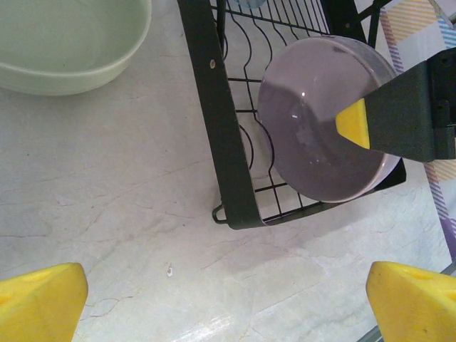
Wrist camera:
Query: In a list sorted by increasing x-coordinate, would an object exactly at the image centre come before or after the glossy lavender plastic bowl near (318, 75)?
A: after
B: before
Result: B
Query: Which side of the image centre has room free of the glossy lavender plastic bowl near (318, 75), right or left?
A: left
B: right
Result: A
